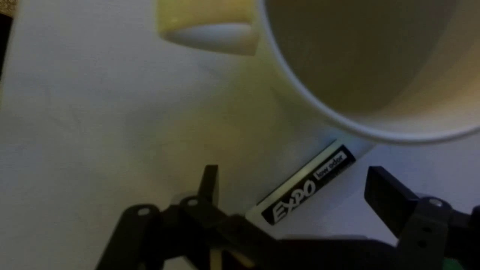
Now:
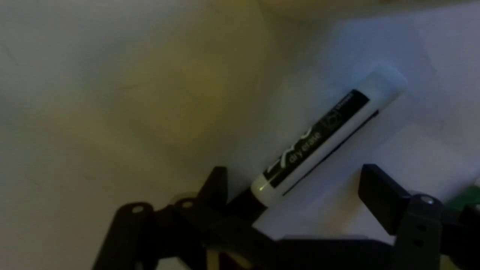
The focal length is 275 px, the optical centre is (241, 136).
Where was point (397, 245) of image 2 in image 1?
on the gripper
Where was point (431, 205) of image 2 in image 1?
on the gripper
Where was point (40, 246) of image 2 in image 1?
out of view
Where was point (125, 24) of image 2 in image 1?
[167, 99]
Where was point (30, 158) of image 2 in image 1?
[81, 201]
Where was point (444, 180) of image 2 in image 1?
hidden
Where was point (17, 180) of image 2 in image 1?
[67, 219]
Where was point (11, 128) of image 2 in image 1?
[69, 176]
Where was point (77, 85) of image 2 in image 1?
[125, 144]
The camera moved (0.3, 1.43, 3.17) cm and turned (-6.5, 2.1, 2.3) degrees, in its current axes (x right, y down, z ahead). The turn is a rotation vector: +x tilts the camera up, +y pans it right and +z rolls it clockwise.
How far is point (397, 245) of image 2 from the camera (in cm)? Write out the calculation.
Same point in image 1: it moves with the camera, so can't triangulate
Depth ≈ 8.2 cm
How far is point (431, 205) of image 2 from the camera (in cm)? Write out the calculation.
Same point in image 1: it moves with the camera, so can't triangulate
Depth ≈ 11.2 cm
